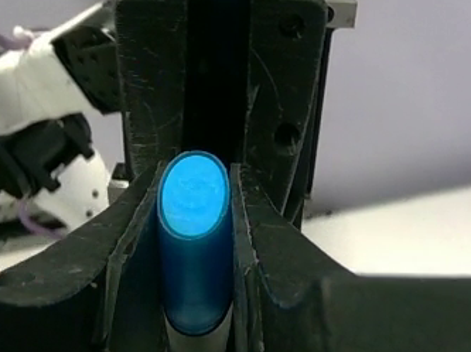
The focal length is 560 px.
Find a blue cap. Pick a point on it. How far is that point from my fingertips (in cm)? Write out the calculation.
Where the fingertips would meet: pixel (198, 176), depth ≈ 14.9 cm
Blue cap: pixel (194, 194), depth ≈ 11.8 cm
Forward = object depth - fingertip depth = 11.8 - 14.9 = -3.1 cm
Right of the fingertips ≈ 0.0 cm
Down from the fingertips ≈ 0.0 cm
Straight-line distance = √(forward² + right² + down²) = √((-3.1)² + 0.0² + 0.0²) = 3.1 cm
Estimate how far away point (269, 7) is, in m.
0.163
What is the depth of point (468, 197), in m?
0.744
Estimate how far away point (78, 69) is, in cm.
34.1
